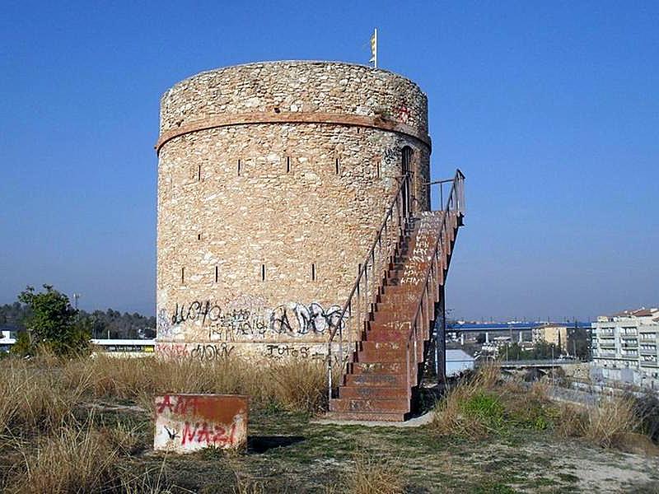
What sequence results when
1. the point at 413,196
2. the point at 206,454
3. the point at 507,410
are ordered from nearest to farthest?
the point at 206,454 < the point at 507,410 < the point at 413,196

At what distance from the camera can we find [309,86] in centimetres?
1655

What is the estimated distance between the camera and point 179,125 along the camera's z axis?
1750 centimetres

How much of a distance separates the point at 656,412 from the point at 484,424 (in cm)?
316

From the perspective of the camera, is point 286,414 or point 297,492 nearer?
point 297,492

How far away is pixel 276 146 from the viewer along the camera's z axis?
16.4 metres

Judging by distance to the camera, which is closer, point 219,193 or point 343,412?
point 343,412

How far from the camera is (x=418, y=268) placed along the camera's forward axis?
1459 centimetres

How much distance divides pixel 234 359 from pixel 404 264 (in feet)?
13.8

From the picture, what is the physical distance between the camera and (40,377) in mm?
10938

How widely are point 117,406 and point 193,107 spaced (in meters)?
8.32

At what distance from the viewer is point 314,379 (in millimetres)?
12328

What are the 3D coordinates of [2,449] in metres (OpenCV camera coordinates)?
(-3.43, 2.13, 7.53)

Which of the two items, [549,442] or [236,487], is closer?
[236,487]

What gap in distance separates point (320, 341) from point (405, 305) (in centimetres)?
297

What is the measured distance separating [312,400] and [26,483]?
647cm

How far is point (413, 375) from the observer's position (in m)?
11.5

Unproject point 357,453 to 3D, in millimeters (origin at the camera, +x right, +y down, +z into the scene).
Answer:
(296, 2210, 7688)

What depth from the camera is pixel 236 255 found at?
16.2 m

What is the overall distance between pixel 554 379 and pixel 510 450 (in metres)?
6.46

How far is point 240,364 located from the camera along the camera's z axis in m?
14.7

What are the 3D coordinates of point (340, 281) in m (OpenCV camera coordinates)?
(0.25, 0.77, 16.20)

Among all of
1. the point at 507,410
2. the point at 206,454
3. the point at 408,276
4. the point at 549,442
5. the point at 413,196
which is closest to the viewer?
the point at 206,454
